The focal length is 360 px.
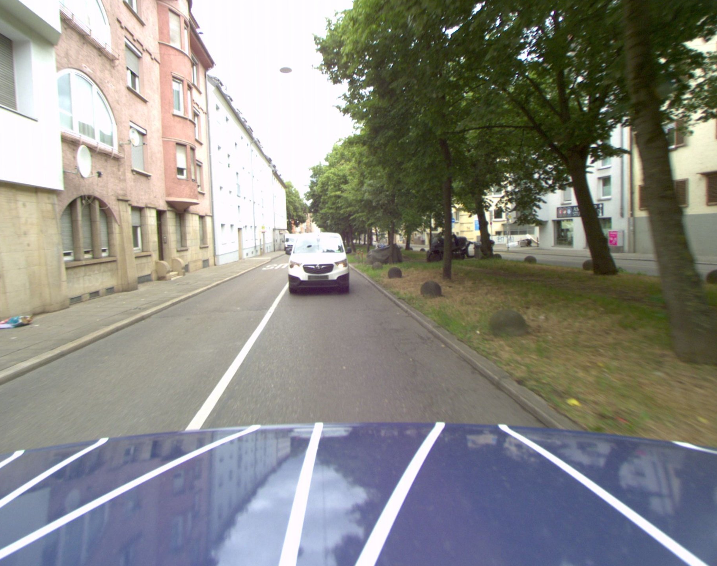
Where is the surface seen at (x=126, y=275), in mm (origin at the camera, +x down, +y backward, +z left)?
(-216, -11131, 7703)

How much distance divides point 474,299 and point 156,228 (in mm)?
13369

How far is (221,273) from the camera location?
1842 centimetres

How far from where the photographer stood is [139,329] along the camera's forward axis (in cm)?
739

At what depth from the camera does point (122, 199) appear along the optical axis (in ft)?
36.5

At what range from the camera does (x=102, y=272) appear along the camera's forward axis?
10.2 meters

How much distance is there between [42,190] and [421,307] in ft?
30.0

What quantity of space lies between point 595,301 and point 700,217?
1627 cm

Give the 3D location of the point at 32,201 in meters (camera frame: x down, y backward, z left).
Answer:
(-1.86, -7.33, 7.54)

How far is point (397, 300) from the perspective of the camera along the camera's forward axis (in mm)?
9148

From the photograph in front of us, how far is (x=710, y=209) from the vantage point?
18537 millimetres

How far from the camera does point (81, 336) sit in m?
6.42

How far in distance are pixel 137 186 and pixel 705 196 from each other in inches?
1014

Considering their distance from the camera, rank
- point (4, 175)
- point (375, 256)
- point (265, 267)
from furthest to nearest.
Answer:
point (265, 267) → point (375, 256) → point (4, 175)

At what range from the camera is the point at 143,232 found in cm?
1393

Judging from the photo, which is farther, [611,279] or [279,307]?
[611,279]

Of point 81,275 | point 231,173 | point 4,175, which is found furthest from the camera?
point 231,173

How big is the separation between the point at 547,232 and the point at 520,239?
52.7ft

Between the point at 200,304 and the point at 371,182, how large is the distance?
29.9ft

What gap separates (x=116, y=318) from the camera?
7.93 meters

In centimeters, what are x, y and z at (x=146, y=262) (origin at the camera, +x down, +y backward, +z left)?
(-83, -1395, 881)

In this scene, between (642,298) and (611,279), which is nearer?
(642,298)

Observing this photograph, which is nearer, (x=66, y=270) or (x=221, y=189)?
(x=66, y=270)
